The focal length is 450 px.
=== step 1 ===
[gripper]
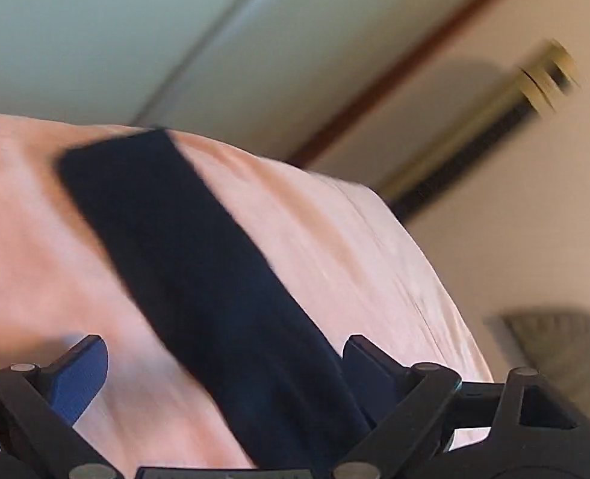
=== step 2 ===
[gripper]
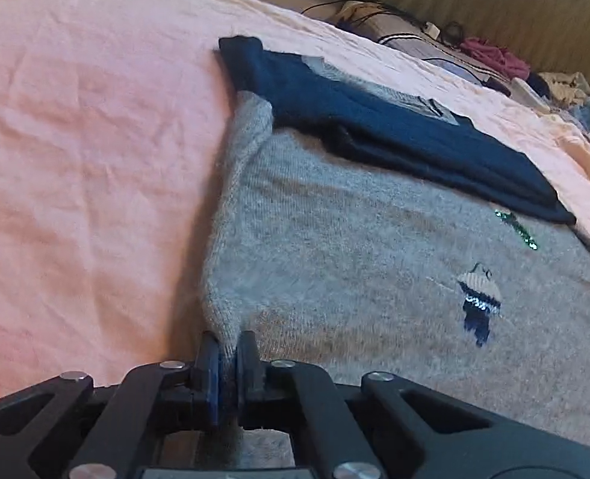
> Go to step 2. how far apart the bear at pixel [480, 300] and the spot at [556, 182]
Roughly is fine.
Approximately 382 mm
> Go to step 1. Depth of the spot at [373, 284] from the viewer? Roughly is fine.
Approximately 368 mm
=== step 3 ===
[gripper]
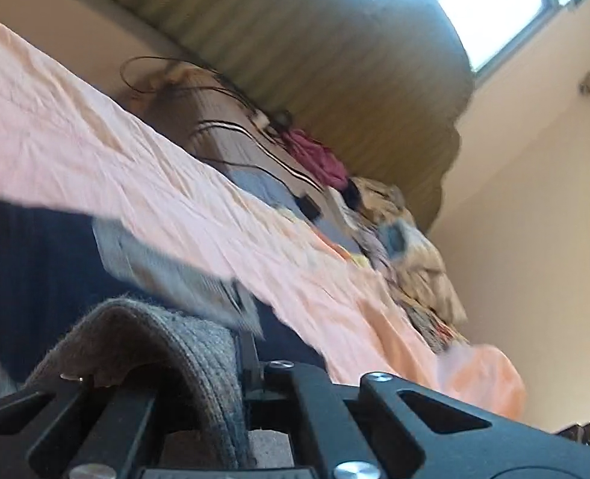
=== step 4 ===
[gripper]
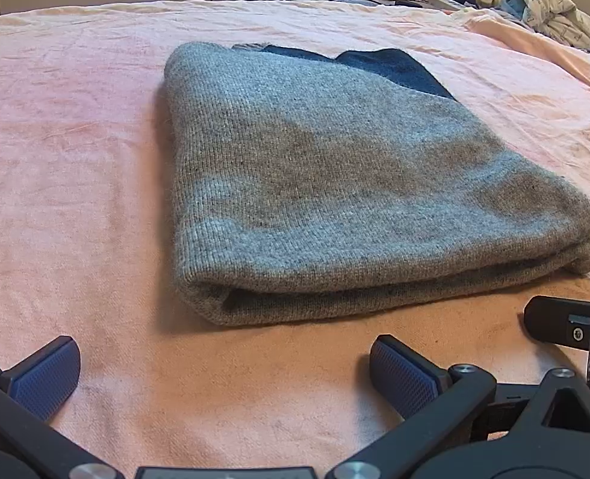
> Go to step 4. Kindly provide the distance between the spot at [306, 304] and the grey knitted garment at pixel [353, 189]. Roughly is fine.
Approximately 59 mm
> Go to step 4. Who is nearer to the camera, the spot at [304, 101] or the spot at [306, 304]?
The spot at [306, 304]
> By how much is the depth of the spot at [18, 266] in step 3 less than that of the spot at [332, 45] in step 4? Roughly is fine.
233 mm
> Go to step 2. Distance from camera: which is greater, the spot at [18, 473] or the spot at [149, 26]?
The spot at [149, 26]
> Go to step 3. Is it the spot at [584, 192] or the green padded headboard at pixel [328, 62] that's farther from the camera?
The spot at [584, 192]
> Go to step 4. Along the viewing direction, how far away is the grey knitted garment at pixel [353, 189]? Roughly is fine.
Approximately 189 mm
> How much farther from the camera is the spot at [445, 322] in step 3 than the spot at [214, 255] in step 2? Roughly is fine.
1388 mm
